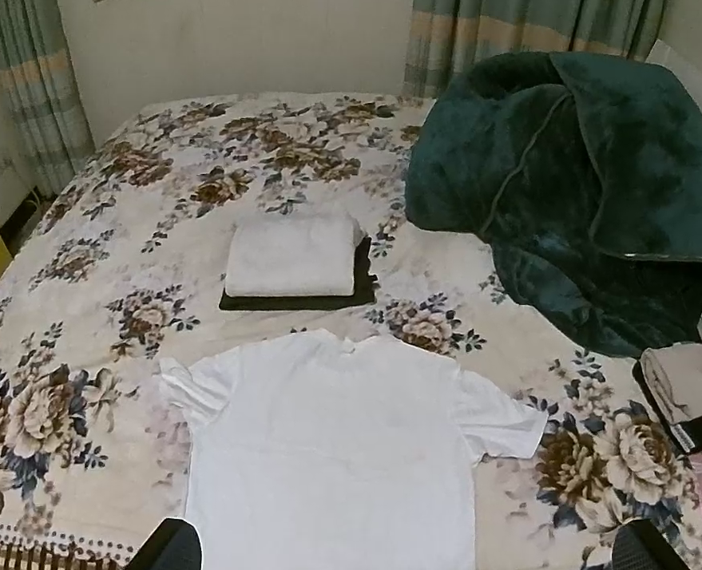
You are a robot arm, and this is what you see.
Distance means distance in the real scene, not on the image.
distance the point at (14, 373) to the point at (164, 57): 1581 millimeters
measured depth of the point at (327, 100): 1700 millimeters
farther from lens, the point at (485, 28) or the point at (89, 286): The point at (485, 28)
